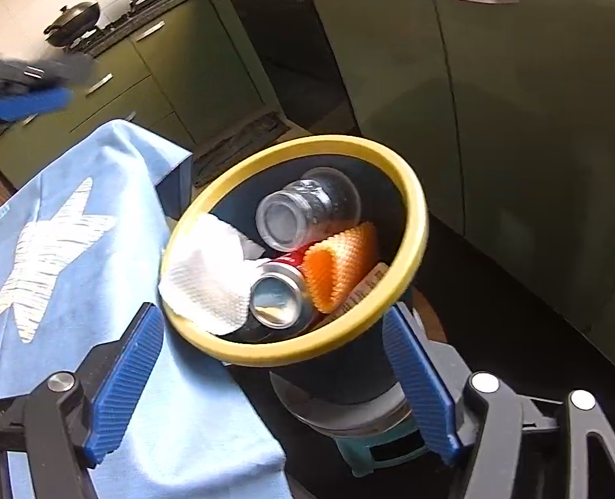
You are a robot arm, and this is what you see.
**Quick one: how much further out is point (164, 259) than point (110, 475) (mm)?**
169 mm behind.

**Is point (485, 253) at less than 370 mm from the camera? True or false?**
false

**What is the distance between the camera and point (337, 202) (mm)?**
About 335 mm.

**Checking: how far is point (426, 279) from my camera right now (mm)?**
I'd say 930 mm.

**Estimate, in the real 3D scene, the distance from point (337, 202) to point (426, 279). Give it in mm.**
Around 671 mm, point to point.

